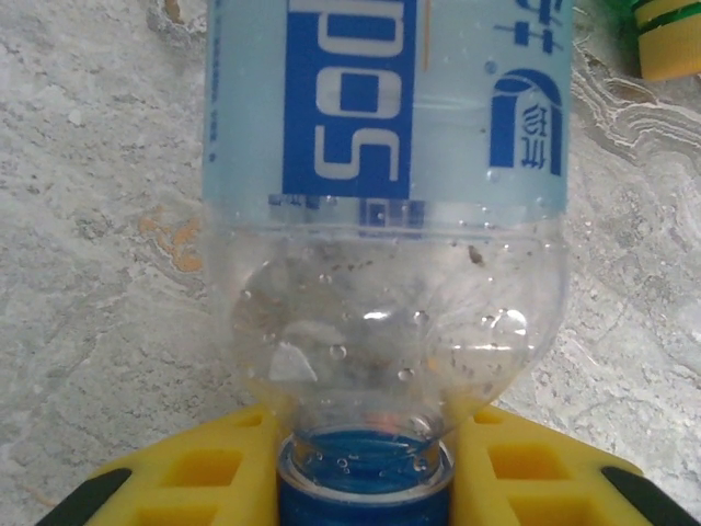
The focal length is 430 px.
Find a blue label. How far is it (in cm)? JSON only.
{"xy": [352, 49], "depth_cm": 6.4}
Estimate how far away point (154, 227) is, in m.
0.103
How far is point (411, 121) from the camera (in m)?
0.066
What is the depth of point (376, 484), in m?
0.063
